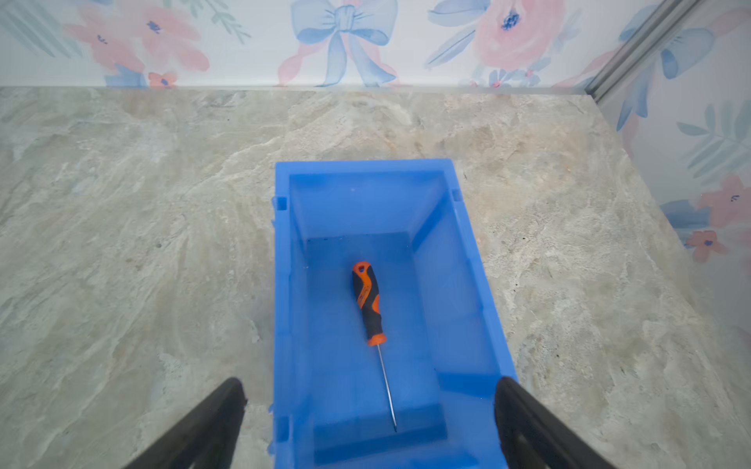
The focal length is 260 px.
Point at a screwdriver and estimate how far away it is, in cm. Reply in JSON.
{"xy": [368, 300], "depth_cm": 26.6}
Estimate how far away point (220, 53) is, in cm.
36.6
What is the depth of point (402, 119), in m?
0.40
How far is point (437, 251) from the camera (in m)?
0.25
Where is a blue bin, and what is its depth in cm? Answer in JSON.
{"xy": [451, 284], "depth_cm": 22.8}
